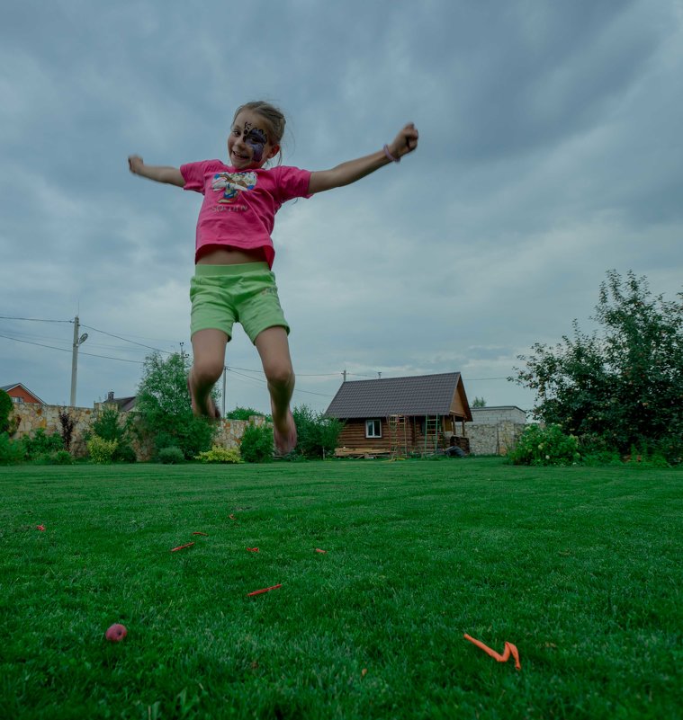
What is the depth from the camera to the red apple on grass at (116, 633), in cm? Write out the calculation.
Edges: (105, 633), (127, 633)
Actual size across the line of sight ≈ 7.6 cm
Apparent size = 127 - 105 = 22 px
Focal length ≈ 520 px
Distance from the camera = focal length * actual size / apparent size = 520 * 7.6 / 22 = 179.6 cm
